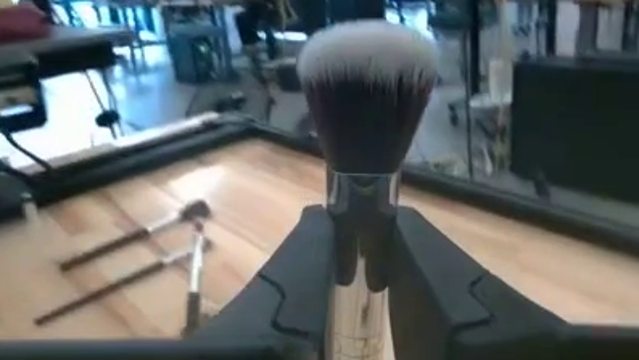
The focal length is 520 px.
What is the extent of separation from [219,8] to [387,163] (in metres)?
5.169

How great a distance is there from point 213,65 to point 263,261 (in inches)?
180.16

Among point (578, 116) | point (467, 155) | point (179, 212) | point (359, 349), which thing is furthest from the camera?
point (467, 155)

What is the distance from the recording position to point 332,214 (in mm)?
101

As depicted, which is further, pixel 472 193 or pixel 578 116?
pixel 578 116

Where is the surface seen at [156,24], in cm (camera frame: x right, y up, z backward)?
(-156.6, 149.5, -488.2)

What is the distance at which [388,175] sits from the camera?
0.098 metres

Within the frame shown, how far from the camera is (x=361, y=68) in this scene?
89 mm

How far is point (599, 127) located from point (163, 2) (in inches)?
160.12

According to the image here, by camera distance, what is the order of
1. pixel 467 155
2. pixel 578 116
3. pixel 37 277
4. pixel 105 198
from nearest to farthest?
pixel 37 277, pixel 105 198, pixel 578 116, pixel 467 155

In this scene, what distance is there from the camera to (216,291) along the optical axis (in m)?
0.409

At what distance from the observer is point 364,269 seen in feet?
0.339

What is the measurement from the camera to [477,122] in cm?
321.3

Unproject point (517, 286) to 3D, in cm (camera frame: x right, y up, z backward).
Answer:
(14.3, -7.7, -38.7)

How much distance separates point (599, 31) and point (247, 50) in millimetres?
3138

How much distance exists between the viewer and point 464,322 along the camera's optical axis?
0.064m

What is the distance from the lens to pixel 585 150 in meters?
2.136

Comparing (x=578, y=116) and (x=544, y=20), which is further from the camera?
(x=544, y=20)

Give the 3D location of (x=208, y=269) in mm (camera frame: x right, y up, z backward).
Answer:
(-93, -74, -440)

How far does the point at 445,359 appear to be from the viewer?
67mm

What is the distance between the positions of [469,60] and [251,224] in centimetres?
314.2

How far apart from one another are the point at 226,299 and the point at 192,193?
217 millimetres

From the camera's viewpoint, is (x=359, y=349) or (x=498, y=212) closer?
(x=359, y=349)
